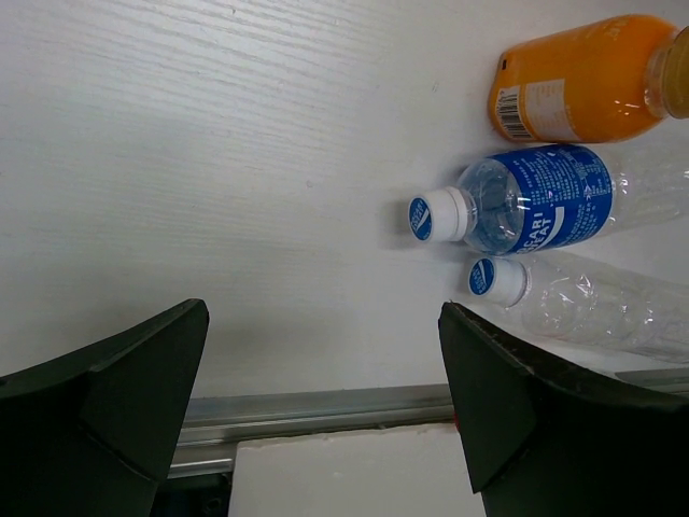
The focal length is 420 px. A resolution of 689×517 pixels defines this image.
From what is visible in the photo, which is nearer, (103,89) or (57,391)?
(57,391)

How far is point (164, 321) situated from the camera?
12.1 centimetres

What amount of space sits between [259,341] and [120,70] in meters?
0.16

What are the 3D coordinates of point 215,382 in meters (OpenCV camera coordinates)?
(-0.071, 0.071, 0.250)

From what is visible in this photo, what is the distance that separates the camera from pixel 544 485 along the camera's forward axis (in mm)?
73

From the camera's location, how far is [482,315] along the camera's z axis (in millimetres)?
314

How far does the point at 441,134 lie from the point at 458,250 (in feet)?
0.26

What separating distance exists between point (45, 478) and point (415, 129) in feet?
0.78

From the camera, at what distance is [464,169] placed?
0.901 ft

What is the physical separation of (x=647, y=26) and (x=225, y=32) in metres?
0.20

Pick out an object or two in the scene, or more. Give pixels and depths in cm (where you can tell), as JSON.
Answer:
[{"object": "metal rail", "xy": [323, 415], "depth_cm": 29.1}, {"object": "blue-label bottle", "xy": [538, 199], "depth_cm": 22.8}, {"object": "orange bottle", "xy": [581, 81], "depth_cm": 21.0}, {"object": "plain clear bottle", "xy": [587, 306]}]

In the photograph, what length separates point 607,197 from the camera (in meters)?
0.24

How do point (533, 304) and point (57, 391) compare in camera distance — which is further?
point (533, 304)

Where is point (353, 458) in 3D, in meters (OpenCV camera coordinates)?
(0.012, 0.138, 0.296)

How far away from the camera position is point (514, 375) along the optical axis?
3.36 inches

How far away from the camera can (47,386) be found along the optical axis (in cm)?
7.4

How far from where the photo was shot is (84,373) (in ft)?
0.27

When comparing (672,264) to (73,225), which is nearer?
(73,225)
